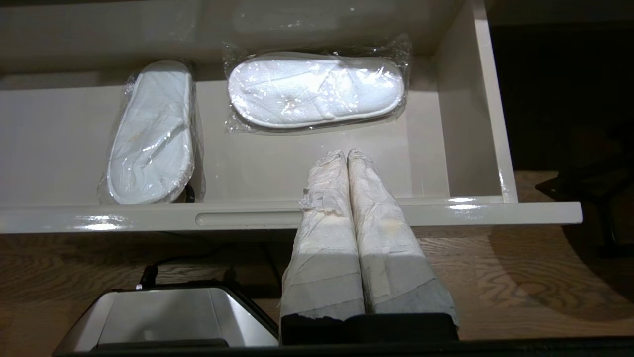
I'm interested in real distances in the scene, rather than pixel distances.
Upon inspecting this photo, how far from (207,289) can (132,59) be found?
1.411 ft

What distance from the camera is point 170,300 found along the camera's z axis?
599 mm

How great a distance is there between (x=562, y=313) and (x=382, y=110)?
0.756 meters

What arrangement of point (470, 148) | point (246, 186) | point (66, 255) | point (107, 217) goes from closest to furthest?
point (107, 217) < point (470, 148) < point (246, 186) < point (66, 255)

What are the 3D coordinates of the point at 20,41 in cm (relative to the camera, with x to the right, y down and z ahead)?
(-45.6, -21.3, 48.3)

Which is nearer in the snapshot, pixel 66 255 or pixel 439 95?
pixel 439 95

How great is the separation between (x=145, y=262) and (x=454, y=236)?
0.844m

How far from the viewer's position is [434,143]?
1.685 feet

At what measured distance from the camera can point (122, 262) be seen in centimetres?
87.6

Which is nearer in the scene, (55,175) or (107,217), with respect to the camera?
(107,217)

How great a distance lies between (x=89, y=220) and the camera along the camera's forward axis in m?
0.344

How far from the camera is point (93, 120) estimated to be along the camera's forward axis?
0.543m

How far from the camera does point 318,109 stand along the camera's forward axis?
0.504 metres

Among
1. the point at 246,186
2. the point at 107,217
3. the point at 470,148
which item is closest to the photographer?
the point at 107,217

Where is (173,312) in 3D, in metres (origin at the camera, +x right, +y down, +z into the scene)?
(-0.272, 0.246, 0.593)

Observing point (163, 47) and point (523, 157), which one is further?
point (523, 157)

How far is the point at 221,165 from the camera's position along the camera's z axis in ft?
1.724

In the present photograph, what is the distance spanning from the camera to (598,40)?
39.13 inches

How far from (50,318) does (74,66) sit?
2.302ft

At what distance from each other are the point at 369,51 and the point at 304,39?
4.07 inches

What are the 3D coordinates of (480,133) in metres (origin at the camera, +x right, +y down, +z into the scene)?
(0.199, -0.058, 0.391)

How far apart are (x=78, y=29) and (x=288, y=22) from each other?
0.308m

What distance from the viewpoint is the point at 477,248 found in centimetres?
84.8
